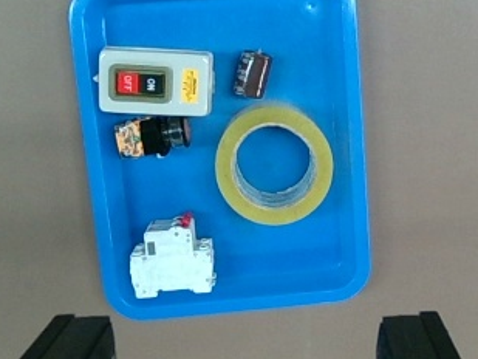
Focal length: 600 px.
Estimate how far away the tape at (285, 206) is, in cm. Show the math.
True size ≈ 11.4 cm
Edges: (274, 104), (274, 225)
Size in the image = 225 − 104 = 121 px
Distance from the camera = focal length × true size / size in the image = 600 × 11.4 / 121 = 56.5 cm
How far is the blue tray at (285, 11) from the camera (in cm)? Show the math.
True size ≈ 26.1 cm
Edges: (86, 152), (362, 130)
Size in the image = √((362 − 86)² + (152 − 130)²) = 277 px
Distance from the camera = focal length × true size / size in the image = 600 × 26.1 / 277 = 56.5 cm
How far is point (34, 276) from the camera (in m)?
0.61
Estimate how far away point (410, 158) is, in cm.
61.2
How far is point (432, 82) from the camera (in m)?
0.60
